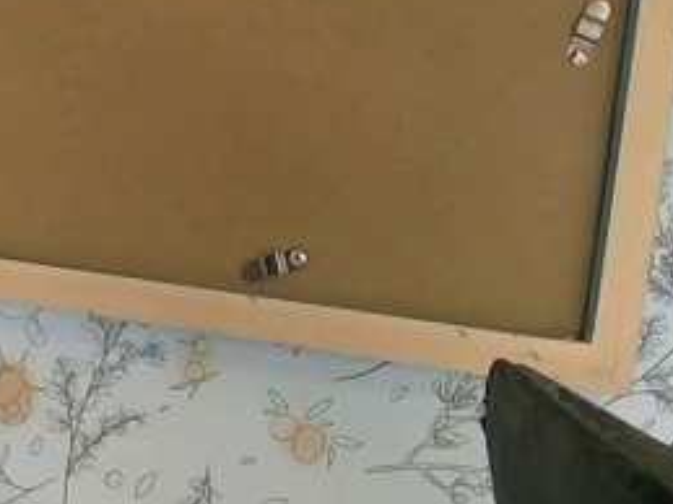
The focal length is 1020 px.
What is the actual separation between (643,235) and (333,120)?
105 millimetres

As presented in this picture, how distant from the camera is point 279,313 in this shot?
33.4 cm

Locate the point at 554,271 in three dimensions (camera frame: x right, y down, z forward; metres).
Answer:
(0.071, 0.006, 0.347)

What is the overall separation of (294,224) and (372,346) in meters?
0.049

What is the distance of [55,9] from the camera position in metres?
0.346

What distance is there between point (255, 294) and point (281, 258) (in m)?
0.015

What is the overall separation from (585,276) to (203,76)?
143 millimetres

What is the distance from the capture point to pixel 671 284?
357 millimetres

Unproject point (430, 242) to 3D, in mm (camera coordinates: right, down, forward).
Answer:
(30, -3, 346)

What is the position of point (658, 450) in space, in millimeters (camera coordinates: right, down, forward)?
(34, 21, 114)

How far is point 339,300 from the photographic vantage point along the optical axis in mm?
346

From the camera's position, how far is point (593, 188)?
0.348 metres

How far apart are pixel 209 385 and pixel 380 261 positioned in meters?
0.073

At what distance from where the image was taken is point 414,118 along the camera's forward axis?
347 mm

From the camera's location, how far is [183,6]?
347 mm

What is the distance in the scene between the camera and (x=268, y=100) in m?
0.346

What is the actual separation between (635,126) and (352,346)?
0.114 meters

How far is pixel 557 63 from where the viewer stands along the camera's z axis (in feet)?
1.144
